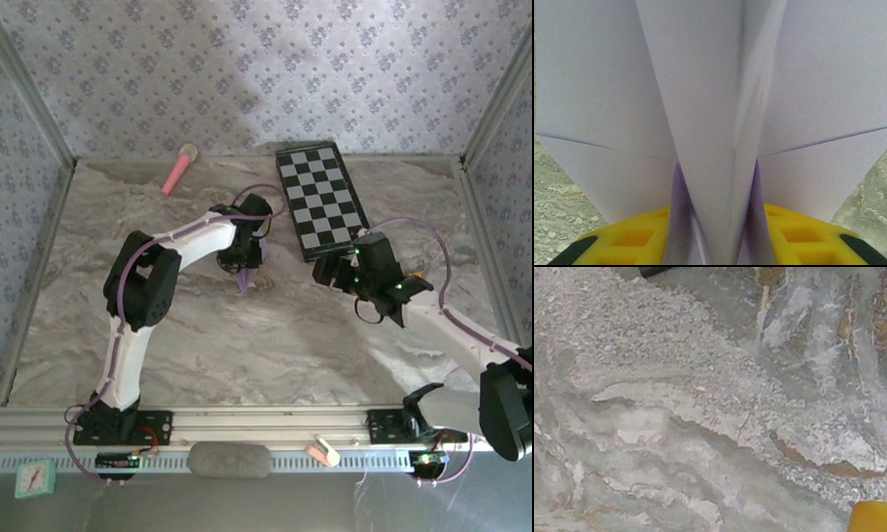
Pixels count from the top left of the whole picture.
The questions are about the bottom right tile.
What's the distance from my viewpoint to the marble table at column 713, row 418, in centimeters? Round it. roughly 20 cm
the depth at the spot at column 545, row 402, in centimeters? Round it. roughly 23 cm
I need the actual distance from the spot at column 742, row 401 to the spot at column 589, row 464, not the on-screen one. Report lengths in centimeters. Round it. roughly 7 cm
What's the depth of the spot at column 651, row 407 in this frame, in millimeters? roughly 213 mm
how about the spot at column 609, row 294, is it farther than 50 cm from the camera no
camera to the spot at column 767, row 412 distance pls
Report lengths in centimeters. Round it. roughly 20 cm
